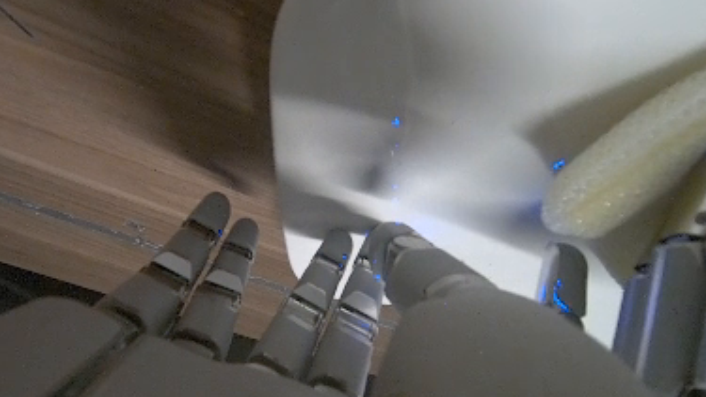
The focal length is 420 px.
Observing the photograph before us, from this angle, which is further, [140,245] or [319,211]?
[140,245]

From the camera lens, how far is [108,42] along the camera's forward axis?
13.2 cm

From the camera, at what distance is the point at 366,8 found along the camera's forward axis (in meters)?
0.09

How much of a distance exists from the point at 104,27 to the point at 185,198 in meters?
0.10

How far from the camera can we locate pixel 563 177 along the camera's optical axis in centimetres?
12.3

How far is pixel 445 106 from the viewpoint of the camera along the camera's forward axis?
11.3 centimetres

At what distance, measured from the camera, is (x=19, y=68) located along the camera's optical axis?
15.1cm

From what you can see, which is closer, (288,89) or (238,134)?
(288,89)

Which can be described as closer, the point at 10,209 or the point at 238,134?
the point at 238,134

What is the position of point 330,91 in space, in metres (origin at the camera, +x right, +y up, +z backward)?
(-0.007, 0.025, -0.113)

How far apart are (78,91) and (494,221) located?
0.525ft

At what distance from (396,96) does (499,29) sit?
27mm

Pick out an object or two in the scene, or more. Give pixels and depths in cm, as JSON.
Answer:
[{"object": "sponge", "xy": [680, 117], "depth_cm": 10.1}]

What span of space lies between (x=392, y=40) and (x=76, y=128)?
15.5 cm

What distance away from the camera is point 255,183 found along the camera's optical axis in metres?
0.18

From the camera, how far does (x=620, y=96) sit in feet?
0.34

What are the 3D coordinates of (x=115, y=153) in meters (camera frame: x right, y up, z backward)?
(-0.113, 0.020, -0.189)

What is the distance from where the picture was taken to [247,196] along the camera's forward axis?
197 mm
